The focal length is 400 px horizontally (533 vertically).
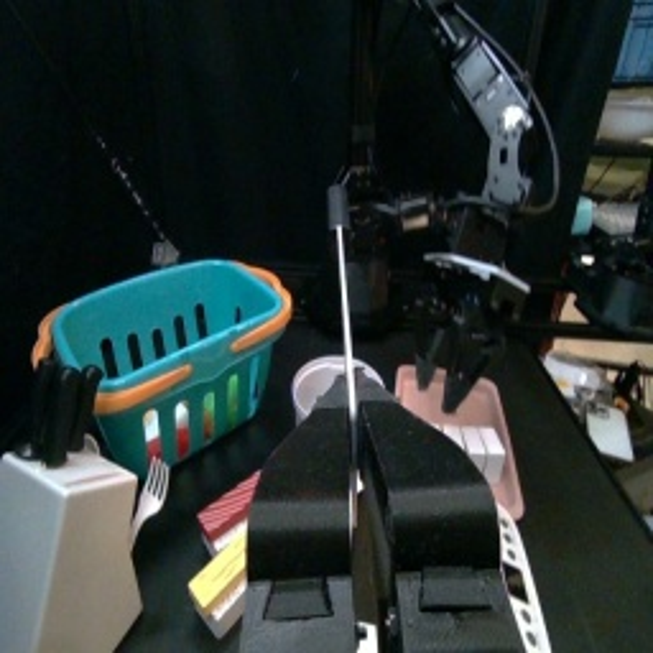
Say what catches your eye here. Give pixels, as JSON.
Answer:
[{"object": "white knife block", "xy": [65, 549]}, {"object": "blade", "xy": [340, 269]}]

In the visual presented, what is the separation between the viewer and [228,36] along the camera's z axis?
815 mm
